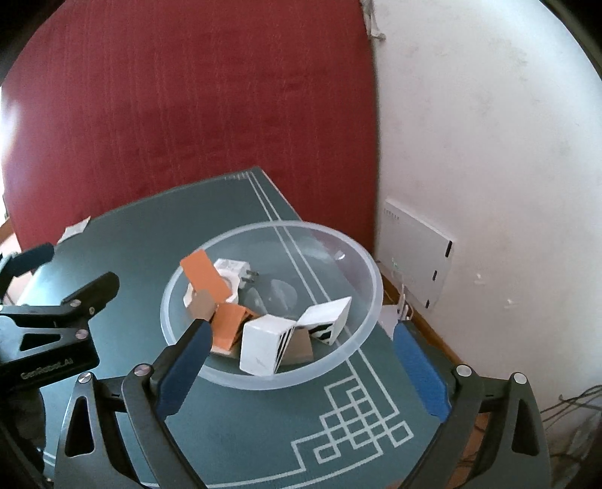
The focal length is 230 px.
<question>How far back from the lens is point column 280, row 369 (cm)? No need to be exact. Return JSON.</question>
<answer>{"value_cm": 17}</answer>
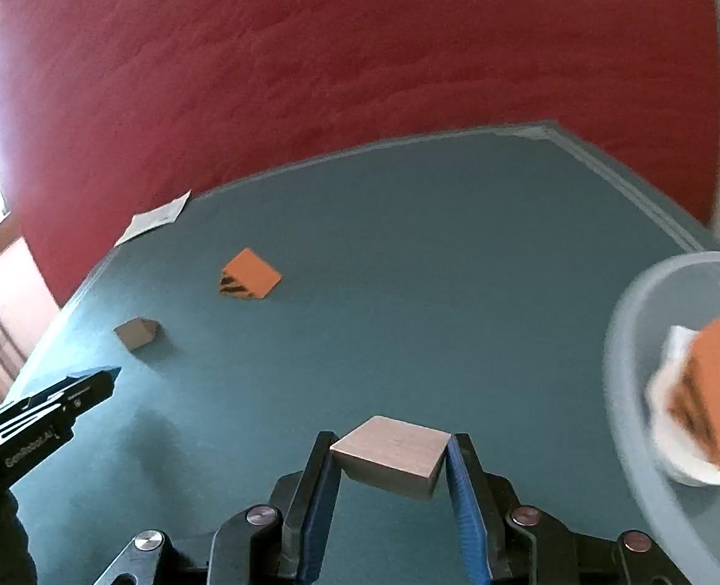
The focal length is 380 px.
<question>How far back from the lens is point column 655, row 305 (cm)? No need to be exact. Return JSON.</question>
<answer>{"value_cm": 14}</answer>
